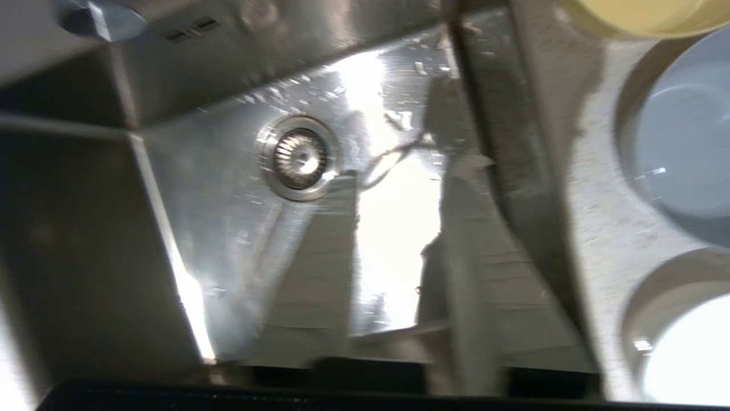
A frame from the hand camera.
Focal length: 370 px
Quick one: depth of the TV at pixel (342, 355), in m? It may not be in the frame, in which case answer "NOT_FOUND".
NOT_FOUND
